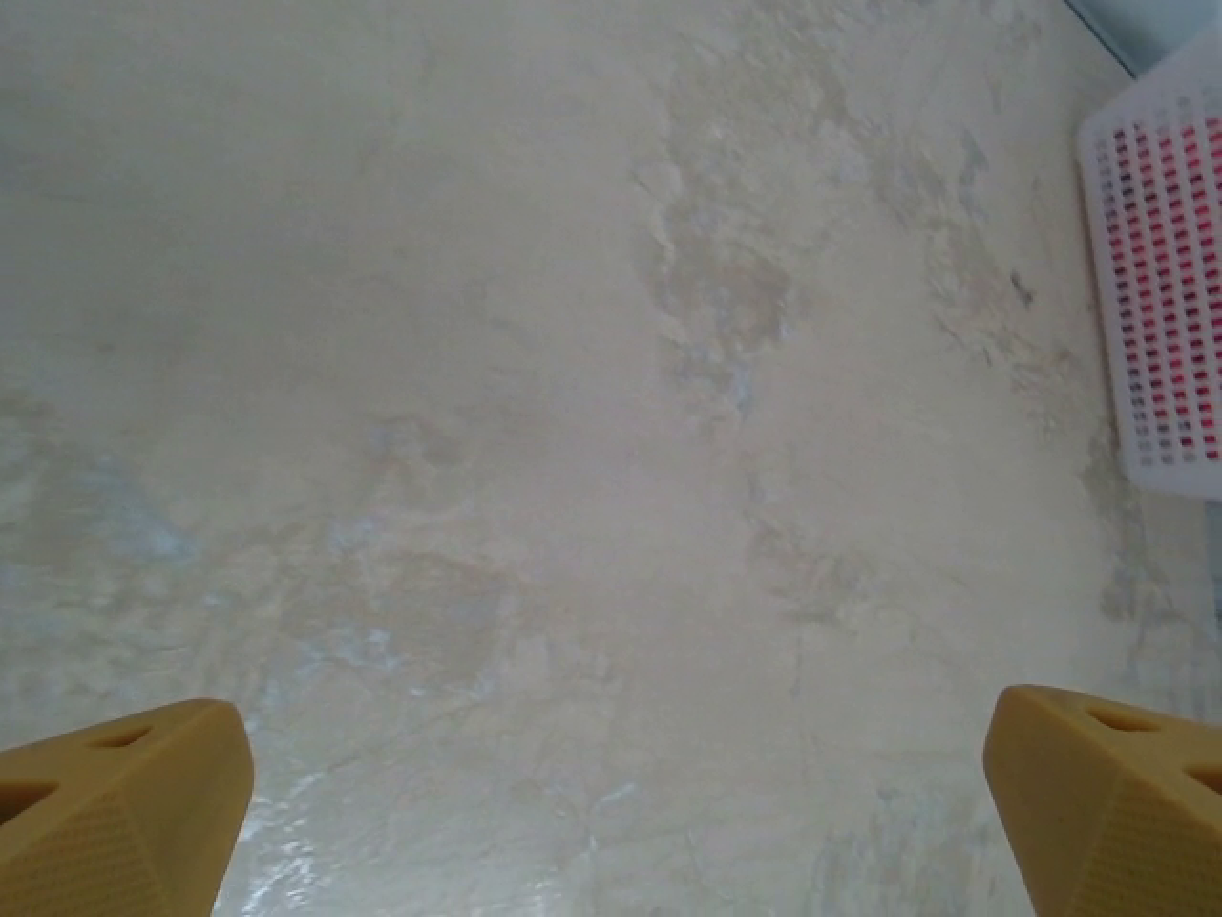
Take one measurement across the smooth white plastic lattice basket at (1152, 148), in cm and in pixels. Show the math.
True span ≈ 28.2 cm
Opposite edges: (1150, 73), (1150, 486)
Span in pixels = 486 - 73 = 413 px
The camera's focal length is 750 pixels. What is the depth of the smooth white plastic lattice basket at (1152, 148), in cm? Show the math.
Depth = focal length × true span / span in pixels = 750 × 28.2 / 413 = 51.2 cm
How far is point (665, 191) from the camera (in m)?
0.31
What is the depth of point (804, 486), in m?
0.34
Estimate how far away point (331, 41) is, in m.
0.23
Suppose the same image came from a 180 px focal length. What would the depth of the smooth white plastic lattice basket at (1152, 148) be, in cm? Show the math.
Depth = focal length × true span / span in pixels = 180 × 28.2 / 413 = 12.3 cm
